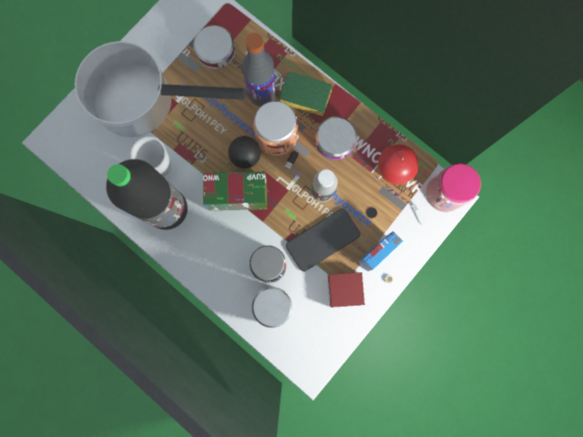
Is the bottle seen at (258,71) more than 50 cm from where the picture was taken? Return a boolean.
true
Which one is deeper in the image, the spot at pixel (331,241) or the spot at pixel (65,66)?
spot at pixel (65,66)
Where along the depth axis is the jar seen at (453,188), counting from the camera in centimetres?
97.6
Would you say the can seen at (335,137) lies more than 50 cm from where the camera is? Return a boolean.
true
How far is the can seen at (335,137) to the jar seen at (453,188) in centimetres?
25.5
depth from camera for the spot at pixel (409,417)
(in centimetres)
183.6
